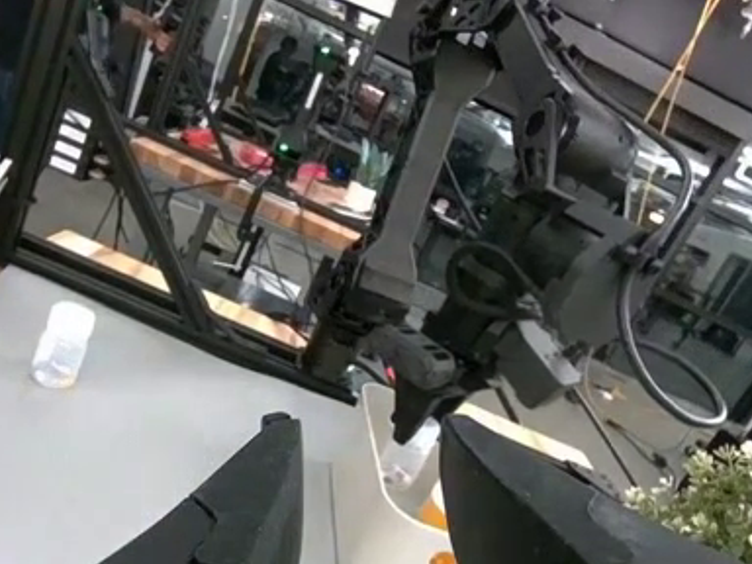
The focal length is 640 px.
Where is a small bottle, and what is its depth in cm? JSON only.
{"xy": [69, 324], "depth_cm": 47.7}
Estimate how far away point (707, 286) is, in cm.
452.8
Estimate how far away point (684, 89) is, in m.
4.278
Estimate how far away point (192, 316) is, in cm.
65.2
